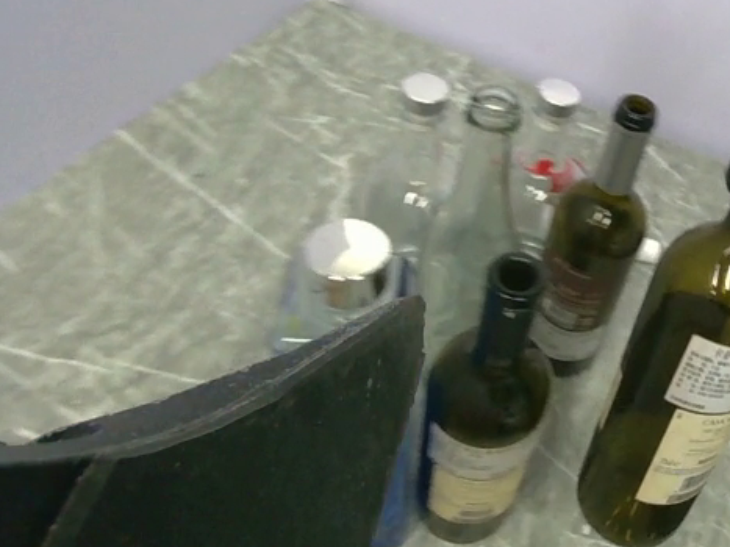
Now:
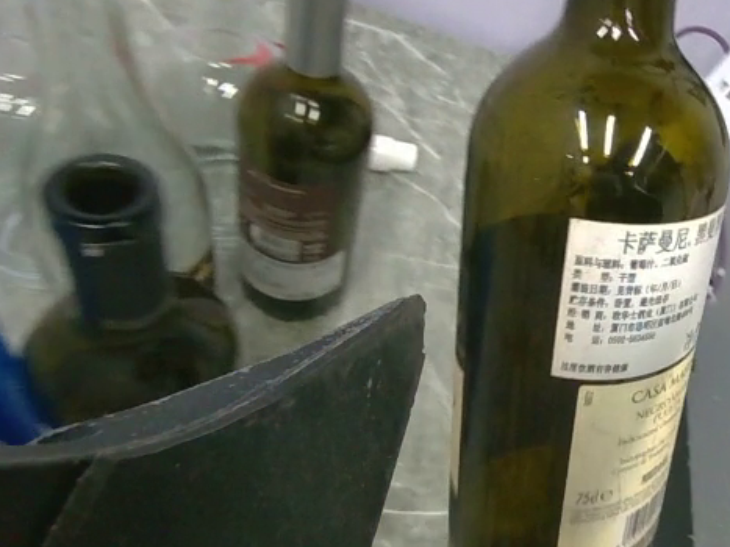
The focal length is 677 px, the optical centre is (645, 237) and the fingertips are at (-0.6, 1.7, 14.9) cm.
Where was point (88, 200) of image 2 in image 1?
[509, 281]
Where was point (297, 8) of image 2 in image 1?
[612, 147]
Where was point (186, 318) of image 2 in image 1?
[528, 364]
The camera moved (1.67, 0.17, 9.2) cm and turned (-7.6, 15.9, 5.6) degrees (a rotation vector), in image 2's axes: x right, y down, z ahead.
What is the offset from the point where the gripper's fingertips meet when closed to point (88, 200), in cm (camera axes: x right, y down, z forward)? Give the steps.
In image 1: (509, 281)
Lens distortion: small
With the camera's turn undone = (509, 281) rotated by (7.6, -15.9, -5.6) degrees = (298, 215)
Parallax in x = 298 − 88 = 210 px
Pixels from centre = 298 − 645 = -347 px
Depth = (focal length × move right − pixels from centre × move ahead) / parallax = (677 × 1.67 − (-347) × 9.2) / 210 = (1130.59 − (-3192.4)) / 210 = 4322.99 / 210 = 20.6 cm
Right of the camera ≈ -17.2 cm
Down from the camera ≈ -1.1 cm
Offset = (right, down, depth) − fingertips = (-17.2, -1.1, 20.6) − (-0.6, 1.7, 14.9) = (-16.6, -2.8, 5.7) cm
Between the fingers? no
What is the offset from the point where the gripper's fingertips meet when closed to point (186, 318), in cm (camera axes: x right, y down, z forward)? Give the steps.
In image 1: (528, 364)
Lens distortion: small
With the camera's turn undone = (528, 364) rotated by (7.6, -15.9, -5.6) degrees = (333, 301)
Parallax in x = 333 − 186 = 147 px
Pixels from centre = 333 − 645 = -312 px
Depth = (focal length × move right − pixels from centre × move ahead) / parallax = (677 × 1.67 − (-312) × 9.2) / 147 = (1130.59 − (-2870.4)) / 147 = 4000.99 / 147 = 27.2 cm
Right of the camera ≈ -18.7 cm
Down from the camera ≈ 3.3 cm
Offset = (right, down, depth) − fingertips = (-18.7, 3.3, 27.2) − (-0.6, 1.7, 14.9) = (-18.1, 1.6, 12.3) cm
Between the fingers? no
